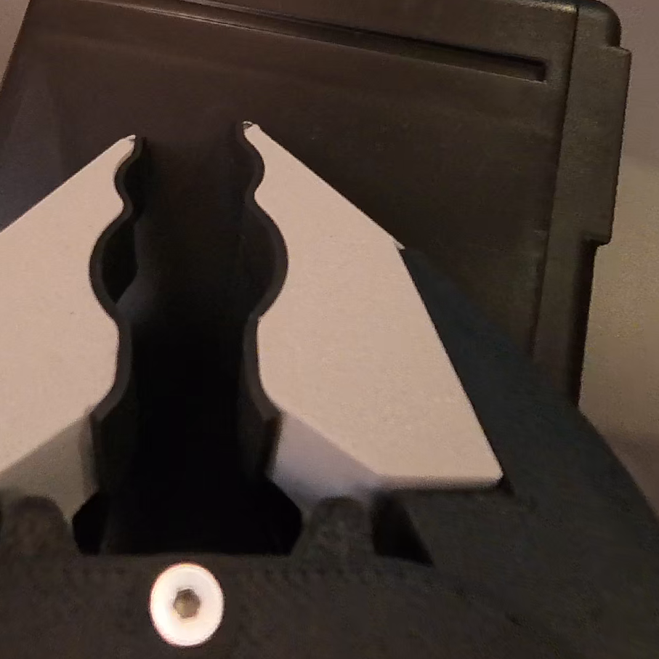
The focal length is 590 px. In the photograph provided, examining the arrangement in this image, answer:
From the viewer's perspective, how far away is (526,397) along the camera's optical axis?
0.082 metres

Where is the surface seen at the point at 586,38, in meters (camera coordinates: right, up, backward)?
(0.065, 0.076, -0.158)

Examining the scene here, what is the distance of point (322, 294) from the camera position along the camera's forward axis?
0.089m

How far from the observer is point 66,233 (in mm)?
90

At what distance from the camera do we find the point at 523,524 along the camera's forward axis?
70 mm

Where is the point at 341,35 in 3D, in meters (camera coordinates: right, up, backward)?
(0.004, 0.078, -0.149)

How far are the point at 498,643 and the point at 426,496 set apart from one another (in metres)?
0.015

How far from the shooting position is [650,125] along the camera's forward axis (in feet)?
1.294

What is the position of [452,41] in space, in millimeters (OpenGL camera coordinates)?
(32, 76, -153)

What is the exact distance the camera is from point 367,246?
0.099 metres

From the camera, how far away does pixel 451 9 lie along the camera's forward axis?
0.501 ft

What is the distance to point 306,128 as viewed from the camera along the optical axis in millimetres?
147

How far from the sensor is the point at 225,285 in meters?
0.143
